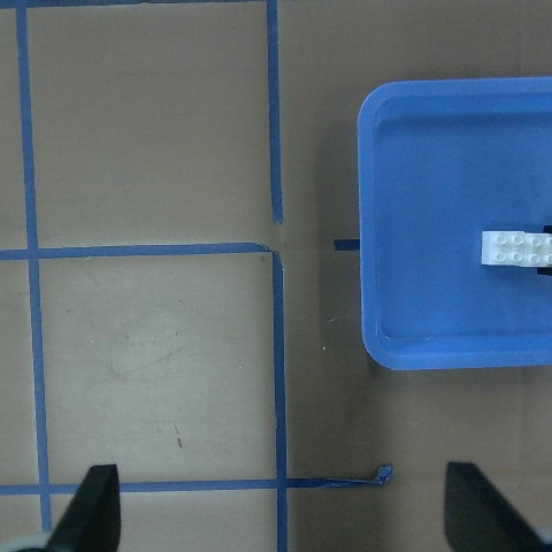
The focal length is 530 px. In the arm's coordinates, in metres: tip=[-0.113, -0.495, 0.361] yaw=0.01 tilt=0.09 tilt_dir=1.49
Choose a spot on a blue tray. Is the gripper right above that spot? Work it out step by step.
Blue tray: at (464, 158)
Where the gripper would land: (256, 327)
Error right in the picture ≈ 0.206 m
Error up in the picture ≈ 0.161 m
Picture right, in the arm's axes = (cos(yaw), sin(yaw)) = (cos(0.01), sin(0.01)) = (1.000, 0.010)
Picture up, in the arm's axes = (-sin(yaw), cos(yaw)) = (-0.010, 1.000)
Move = error right * picture right + error up * picture up = 0.206 * (1.000, 0.010) + 0.161 * (-0.010, 1.000) = (0.204, 0.163) m
New position = tip + move = (-0.113, -0.495) + (0.204, 0.163) = (0.091, -0.332) m
Distance to move = sqrt(0.204^2 + 0.163^2) = 0.261 m
Lined up (within 0.02 m)? 0.261 >= 0.02, so no
